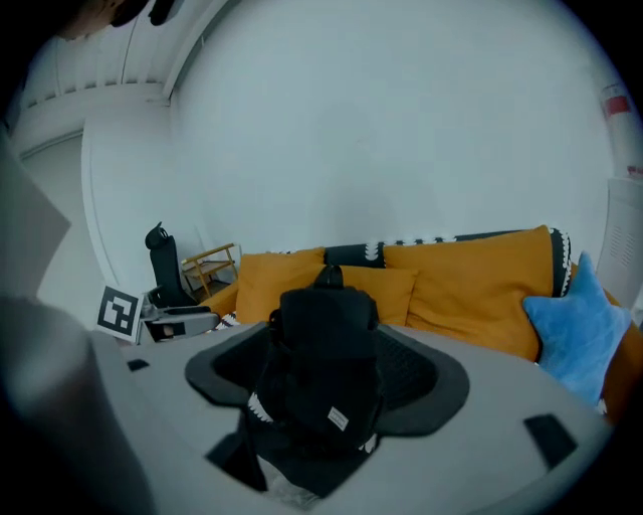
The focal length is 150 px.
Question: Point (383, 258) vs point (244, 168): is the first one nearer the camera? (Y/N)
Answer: Y.

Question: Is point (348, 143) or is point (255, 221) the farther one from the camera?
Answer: point (255, 221)

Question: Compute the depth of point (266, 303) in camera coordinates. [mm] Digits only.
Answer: 455

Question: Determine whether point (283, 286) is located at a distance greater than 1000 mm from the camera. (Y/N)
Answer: N.

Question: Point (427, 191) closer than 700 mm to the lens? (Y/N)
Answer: Y.

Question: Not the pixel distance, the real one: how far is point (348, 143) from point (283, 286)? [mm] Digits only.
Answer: 513

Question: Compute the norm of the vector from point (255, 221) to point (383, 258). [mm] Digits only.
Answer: 704

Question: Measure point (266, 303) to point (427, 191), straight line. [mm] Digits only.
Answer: 612

